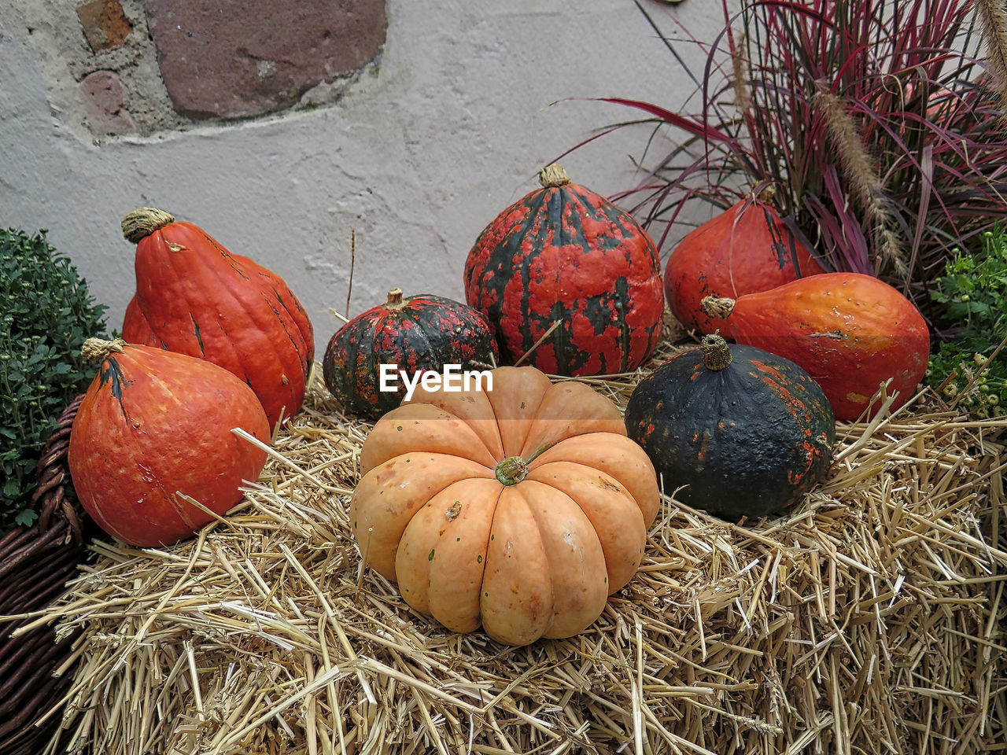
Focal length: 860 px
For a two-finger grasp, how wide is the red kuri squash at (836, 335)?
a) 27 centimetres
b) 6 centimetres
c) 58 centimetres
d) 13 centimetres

d)

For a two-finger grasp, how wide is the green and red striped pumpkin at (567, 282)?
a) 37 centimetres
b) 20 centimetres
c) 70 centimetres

b)

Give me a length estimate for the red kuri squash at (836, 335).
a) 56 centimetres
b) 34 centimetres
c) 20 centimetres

c)

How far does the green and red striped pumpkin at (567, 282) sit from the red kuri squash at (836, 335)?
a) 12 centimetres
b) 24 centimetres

b)

